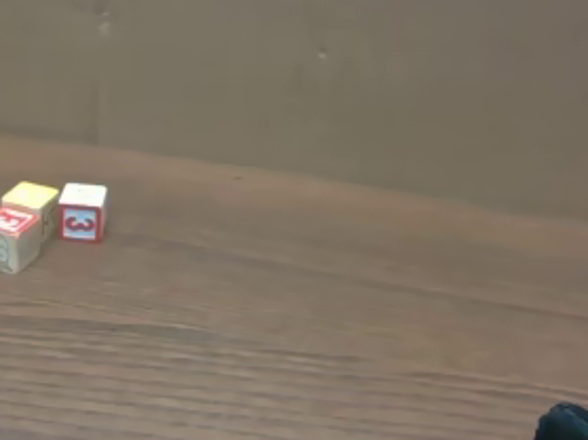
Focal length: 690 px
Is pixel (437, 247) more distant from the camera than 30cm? yep
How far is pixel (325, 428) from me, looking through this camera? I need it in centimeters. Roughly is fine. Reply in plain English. The camera is 36cm from pixel (325, 428).
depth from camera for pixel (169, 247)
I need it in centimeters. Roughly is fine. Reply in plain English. I'd estimate 48cm.
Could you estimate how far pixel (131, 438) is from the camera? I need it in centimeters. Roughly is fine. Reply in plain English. Close to 32cm.
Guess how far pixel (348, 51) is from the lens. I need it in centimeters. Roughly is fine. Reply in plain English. Close to 58cm.
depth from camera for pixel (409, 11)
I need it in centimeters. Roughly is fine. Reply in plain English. Somewhere near 57cm.
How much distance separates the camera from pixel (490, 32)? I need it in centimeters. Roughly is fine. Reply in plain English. Around 57cm.
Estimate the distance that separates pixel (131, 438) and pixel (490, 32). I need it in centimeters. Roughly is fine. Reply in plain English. That's roughly 43cm.
